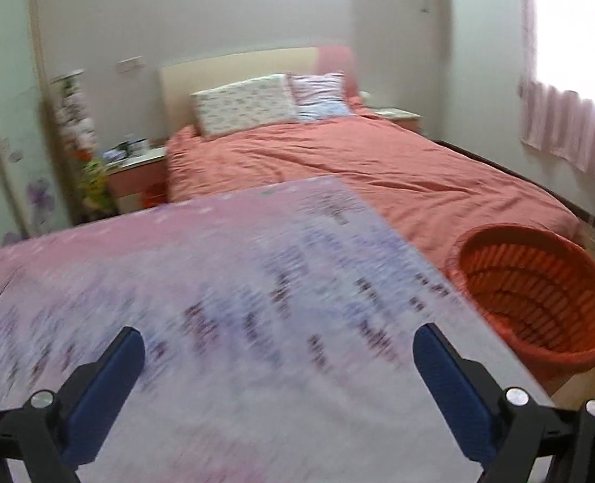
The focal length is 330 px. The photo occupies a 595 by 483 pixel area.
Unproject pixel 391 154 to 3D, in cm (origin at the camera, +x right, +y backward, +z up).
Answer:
(46.6, -152.9, 42.5)

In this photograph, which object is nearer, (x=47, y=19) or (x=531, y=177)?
(x=47, y=19)

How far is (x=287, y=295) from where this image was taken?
0.342 metres

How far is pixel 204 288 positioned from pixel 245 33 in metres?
2.330

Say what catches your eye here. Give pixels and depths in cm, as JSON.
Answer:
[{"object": "tabletop", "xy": [229, 319], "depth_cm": 31.6}]

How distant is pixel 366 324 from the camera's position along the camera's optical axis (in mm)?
297

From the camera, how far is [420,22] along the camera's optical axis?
2.412 meters

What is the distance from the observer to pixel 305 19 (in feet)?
6.966

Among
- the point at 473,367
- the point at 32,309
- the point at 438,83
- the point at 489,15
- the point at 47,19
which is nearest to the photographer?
the point at 473,367

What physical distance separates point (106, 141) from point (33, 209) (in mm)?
824

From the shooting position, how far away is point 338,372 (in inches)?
10.00

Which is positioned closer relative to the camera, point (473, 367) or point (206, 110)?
point (473, 367)

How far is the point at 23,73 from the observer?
4.339 feet

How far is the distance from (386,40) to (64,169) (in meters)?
2.862

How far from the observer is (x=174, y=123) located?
2082 millimetres

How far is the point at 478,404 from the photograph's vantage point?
69mm

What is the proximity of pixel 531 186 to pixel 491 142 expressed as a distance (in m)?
1.721

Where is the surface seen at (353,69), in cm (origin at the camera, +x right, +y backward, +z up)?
(46.9, -235.9, 138.8)
